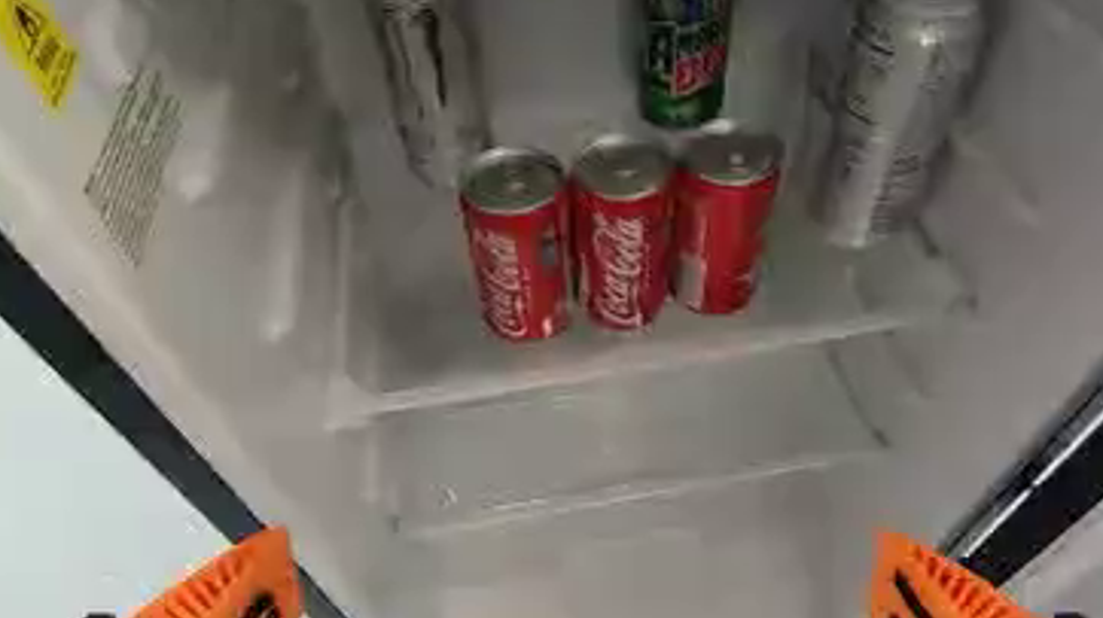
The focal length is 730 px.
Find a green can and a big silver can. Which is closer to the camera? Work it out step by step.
Green can: pixel (687, 28), depth ≈ 49.3 cm
Big silver can: pixel (906, 95), depth ≈ 39.0 cm
Compare the depths: 39.0 < 49.3
Closer to the camera: big silver can
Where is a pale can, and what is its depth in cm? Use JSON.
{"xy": [428, 71], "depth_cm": 45.5}
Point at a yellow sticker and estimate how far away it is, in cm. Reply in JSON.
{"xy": [28, 35], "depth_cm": 19.6}
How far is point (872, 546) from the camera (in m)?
0.65
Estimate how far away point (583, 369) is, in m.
0.43
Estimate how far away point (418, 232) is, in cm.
61.3
